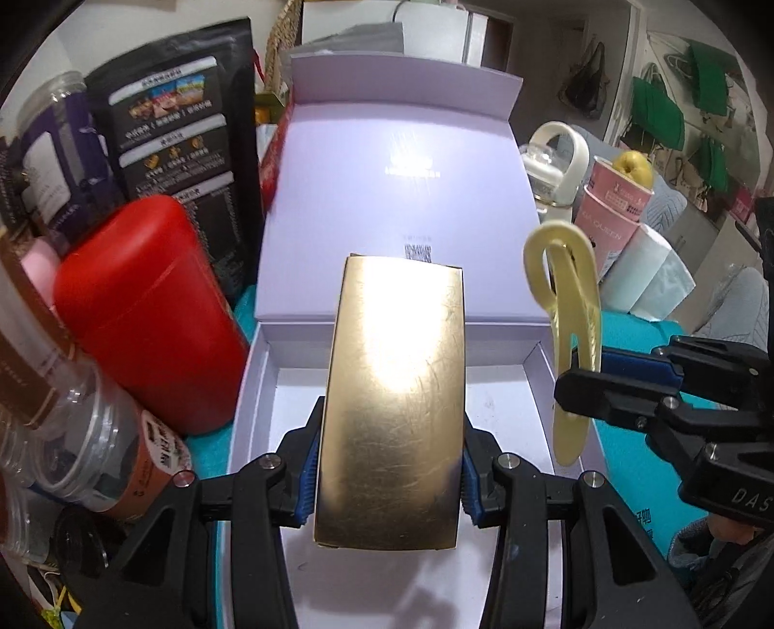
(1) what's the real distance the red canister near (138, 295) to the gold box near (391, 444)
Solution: Roughly 12.9 cm.
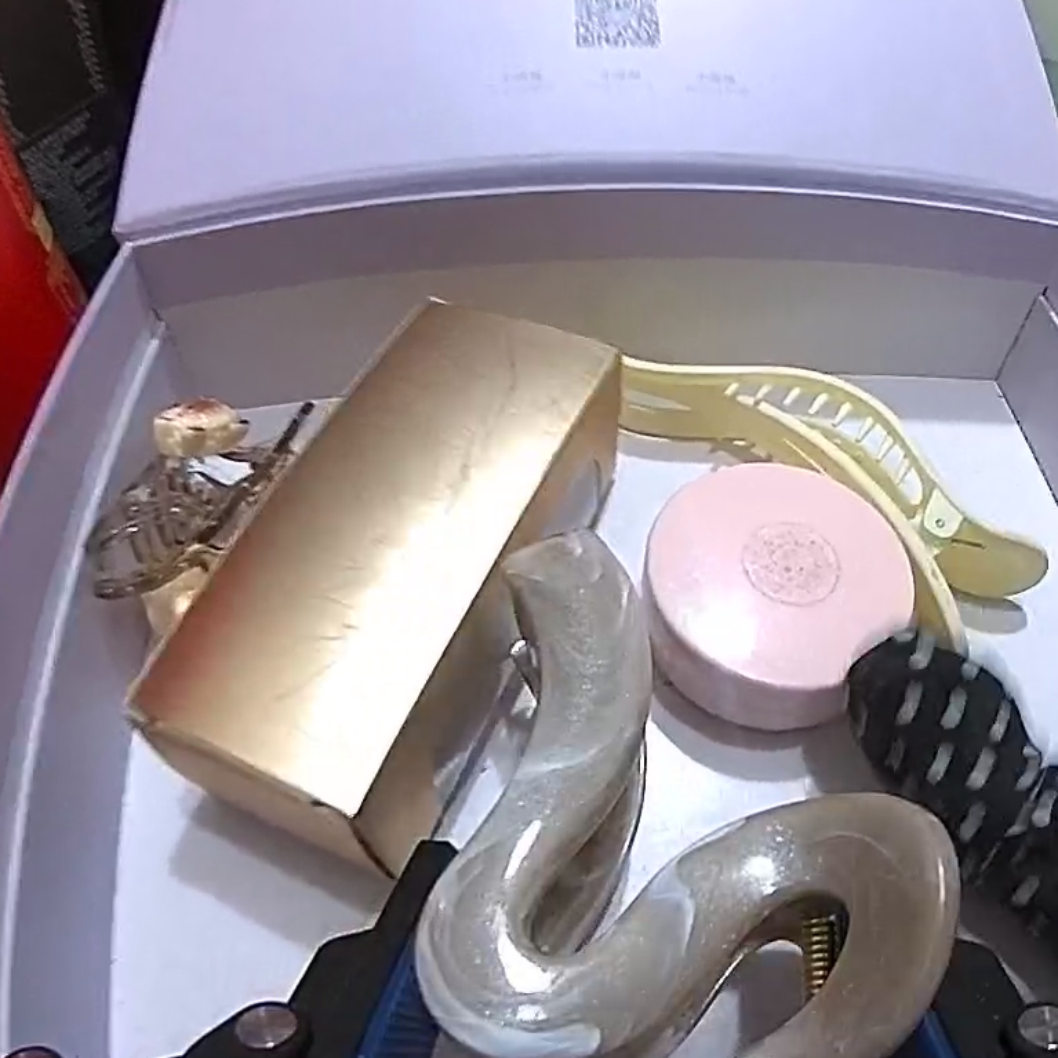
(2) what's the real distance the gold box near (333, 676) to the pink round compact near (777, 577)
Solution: Roughly 7.7 cm.
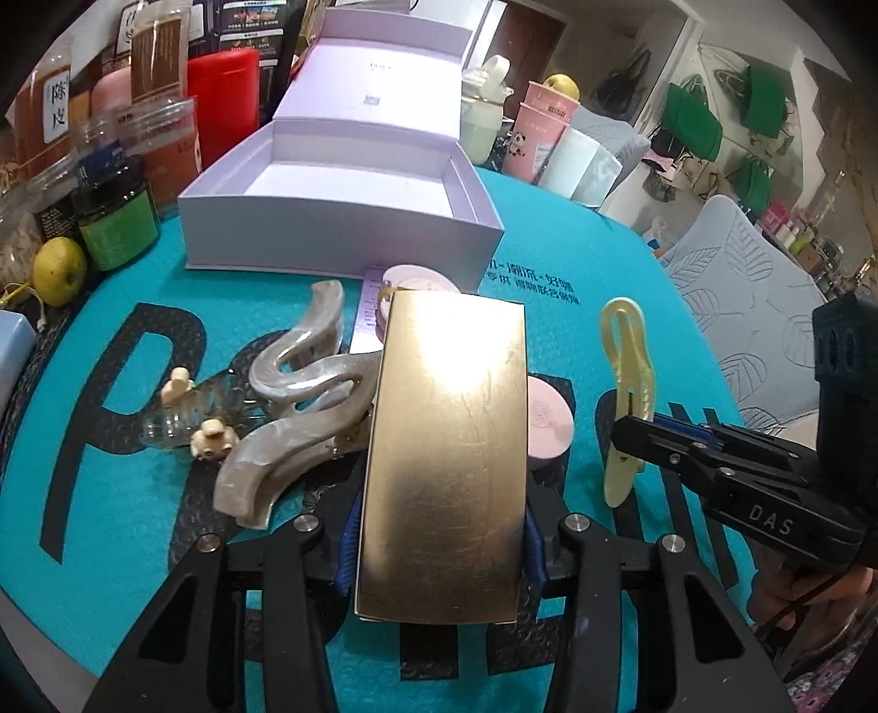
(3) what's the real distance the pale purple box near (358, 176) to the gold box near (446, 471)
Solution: Roughly 34.7 cm.
